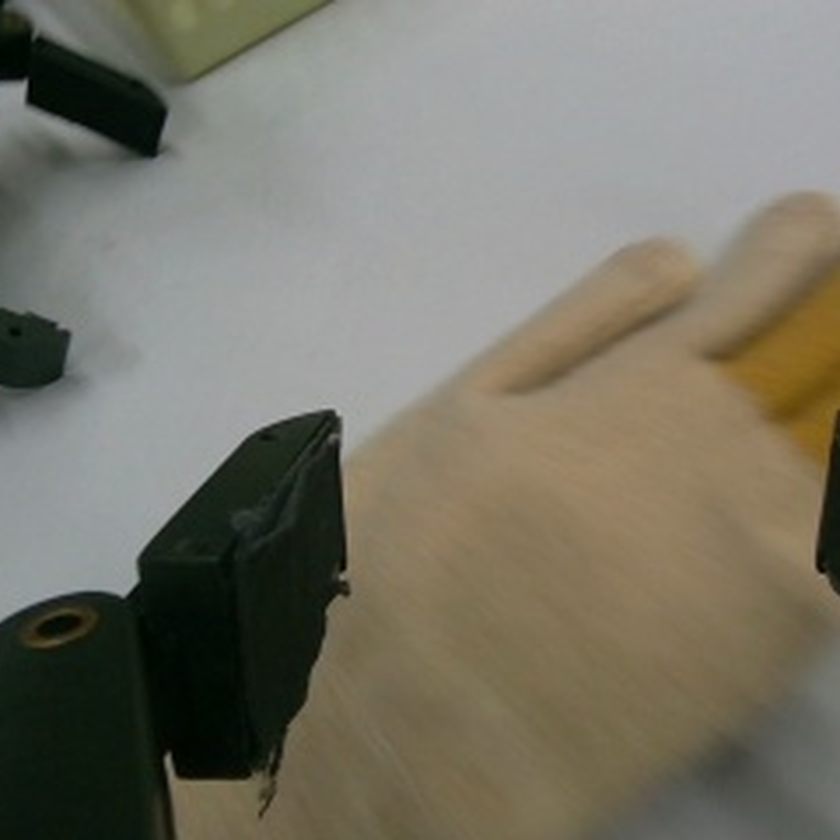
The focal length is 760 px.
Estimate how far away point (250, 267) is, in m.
0.214
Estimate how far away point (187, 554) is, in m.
0.065
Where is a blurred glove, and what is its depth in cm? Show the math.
Position in the image: (603, 474)
Edges: (473, 370), (738, 726)
Apparent span = √((738 − 473)² + (726 − 370)²) = 444 px
Physical span ≈ 8.7 cm
Distance from the camera = focal length × physical span ÷ apparent span = 760 × 8.7 ÷ 444 = 14.9 cm
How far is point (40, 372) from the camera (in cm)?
19.4
